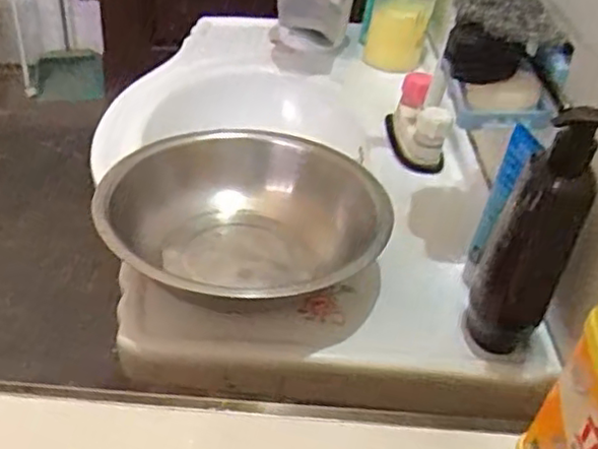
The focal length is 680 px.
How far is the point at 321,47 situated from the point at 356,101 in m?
0.108

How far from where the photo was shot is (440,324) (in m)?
0.648

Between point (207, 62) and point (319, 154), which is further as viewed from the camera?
point (207, 62)

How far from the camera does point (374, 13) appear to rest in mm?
1081

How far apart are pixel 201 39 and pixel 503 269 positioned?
70.3cm

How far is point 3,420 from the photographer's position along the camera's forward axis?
1.592 ft

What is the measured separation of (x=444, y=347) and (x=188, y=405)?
0.803 ft

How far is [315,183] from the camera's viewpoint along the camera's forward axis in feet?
2.423

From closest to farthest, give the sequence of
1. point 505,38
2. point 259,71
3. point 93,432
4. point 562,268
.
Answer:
point 93,432 → point 562,268 → point 505,38 → point 259,71

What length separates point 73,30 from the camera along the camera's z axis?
2535mm

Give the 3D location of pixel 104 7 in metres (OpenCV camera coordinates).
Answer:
(-0.698, -0.771, 2.406)

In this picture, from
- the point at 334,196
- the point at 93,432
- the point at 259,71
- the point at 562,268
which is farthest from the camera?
the point at 259,71

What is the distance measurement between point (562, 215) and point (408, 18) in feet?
1.860

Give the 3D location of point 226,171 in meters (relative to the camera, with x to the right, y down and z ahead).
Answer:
(-0.082, -0.059, 0.760)

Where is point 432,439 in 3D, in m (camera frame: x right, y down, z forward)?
(0.100, 0.163, 0.519)

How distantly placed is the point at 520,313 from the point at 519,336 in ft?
0.072

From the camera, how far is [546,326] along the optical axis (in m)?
0.596

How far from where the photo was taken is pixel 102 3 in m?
2.385

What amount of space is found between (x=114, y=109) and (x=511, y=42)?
1.907 feet

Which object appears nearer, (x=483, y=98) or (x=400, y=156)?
(x=483, y=98)

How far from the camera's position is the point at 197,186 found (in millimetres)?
749

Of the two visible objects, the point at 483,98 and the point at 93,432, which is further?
the point at 483,98

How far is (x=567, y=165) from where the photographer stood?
0.525m
